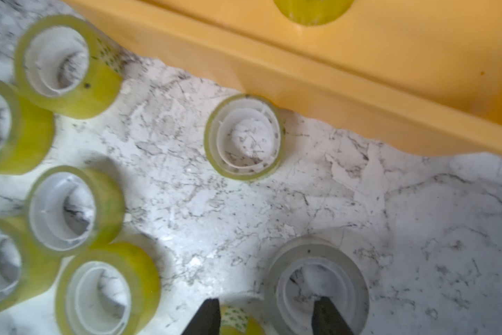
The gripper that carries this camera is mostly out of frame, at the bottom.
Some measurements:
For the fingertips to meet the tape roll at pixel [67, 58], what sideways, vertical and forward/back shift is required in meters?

0.123 m to the left, 0.088 m up, 0.094 m forward.

